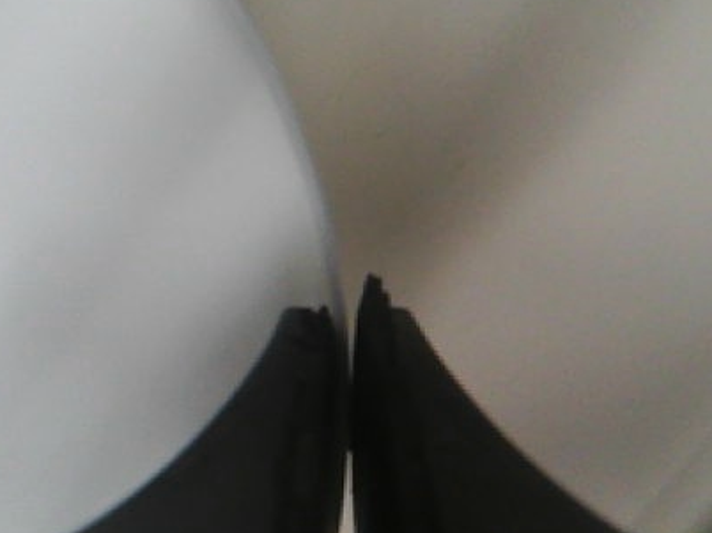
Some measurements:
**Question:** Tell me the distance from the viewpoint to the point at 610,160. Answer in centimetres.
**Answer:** About 22.2 cm.

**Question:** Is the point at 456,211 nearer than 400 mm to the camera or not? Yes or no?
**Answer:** Yes.

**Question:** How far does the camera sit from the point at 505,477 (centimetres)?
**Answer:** About 8.1 cm.

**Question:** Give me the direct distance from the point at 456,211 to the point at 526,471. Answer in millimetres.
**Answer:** About 154 mm.

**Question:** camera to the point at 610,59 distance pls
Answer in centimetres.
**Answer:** About 22.2 cm.

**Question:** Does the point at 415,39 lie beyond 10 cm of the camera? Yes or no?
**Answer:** Yes.

